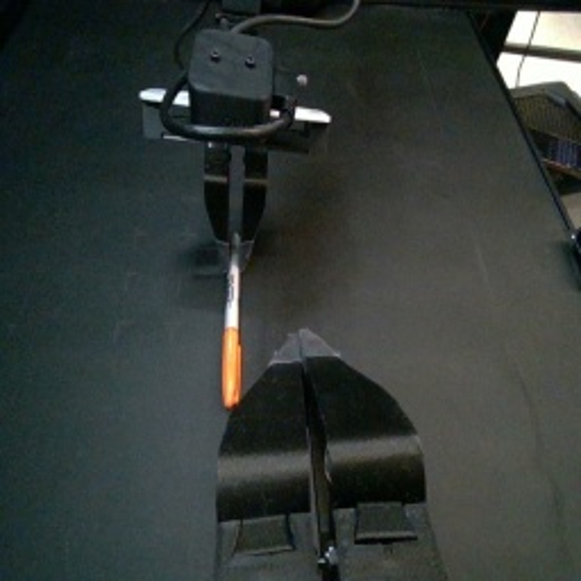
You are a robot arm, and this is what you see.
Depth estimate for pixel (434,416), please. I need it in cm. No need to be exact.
~29 centimetres
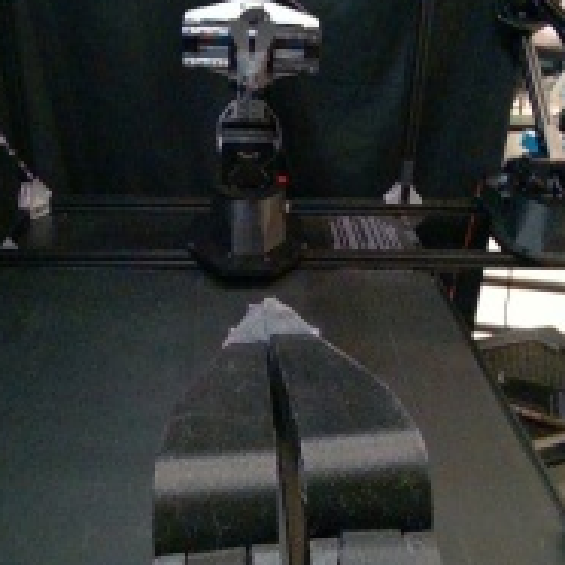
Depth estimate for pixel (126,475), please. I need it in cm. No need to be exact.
~48 centimetres
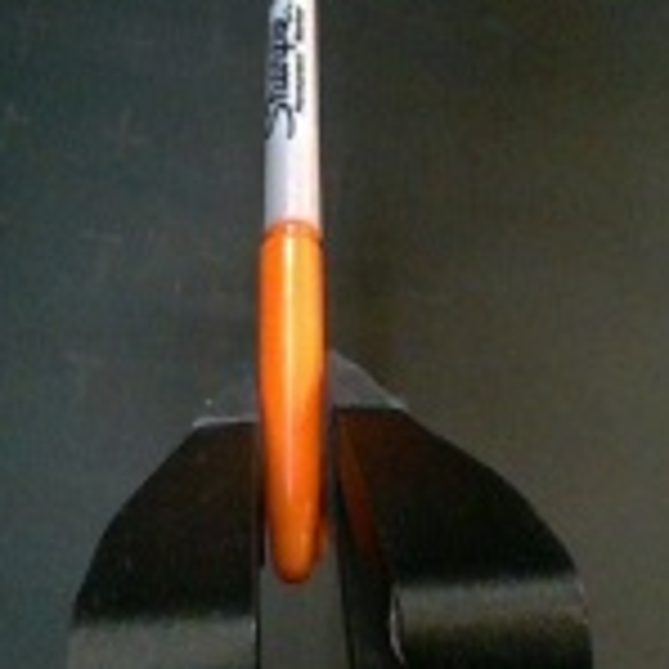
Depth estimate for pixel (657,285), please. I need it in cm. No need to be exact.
~31 centimetres
